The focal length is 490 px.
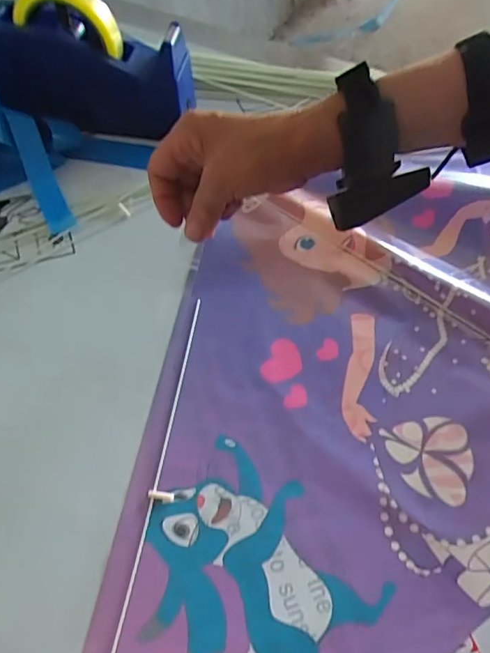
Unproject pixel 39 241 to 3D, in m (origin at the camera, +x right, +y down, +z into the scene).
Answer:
(-0.192, -0.079, 0.473)

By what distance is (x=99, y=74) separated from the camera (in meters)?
0.512

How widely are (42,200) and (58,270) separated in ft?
0.272

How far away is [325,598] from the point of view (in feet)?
0.995

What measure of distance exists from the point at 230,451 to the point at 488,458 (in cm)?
19.3

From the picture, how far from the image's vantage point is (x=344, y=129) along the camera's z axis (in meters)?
0.319

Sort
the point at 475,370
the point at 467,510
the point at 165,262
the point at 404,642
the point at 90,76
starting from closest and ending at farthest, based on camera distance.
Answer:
1. the point at 404,642
2. the point at 467,510
3. the point at 475,370
4. the point at 165,262
5. the point at 90,76

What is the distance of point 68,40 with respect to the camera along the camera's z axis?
1.623 ft

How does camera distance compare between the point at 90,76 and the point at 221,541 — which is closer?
the point at 221,541

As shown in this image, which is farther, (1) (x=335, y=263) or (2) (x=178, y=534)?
(1) (x=335, y=263)

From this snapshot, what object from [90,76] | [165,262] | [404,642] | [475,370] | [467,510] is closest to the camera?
[404,642]

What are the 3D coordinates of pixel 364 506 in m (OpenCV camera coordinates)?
(0.083, 0.126, 0.336)

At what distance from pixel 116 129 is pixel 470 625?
554 millimetres

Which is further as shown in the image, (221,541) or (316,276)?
(316,276)

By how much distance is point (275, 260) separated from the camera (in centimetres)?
46.5

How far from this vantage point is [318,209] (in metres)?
0.500

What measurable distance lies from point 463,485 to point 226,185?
0.883 ft

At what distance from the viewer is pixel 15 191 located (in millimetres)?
510

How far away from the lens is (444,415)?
0.377 metres

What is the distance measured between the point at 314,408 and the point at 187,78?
36.6 cm

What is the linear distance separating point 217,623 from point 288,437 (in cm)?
13.1

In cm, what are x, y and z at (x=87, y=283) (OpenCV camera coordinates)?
(-14.3, -3.8, 45.7)

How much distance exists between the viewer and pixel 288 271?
0.457 meters
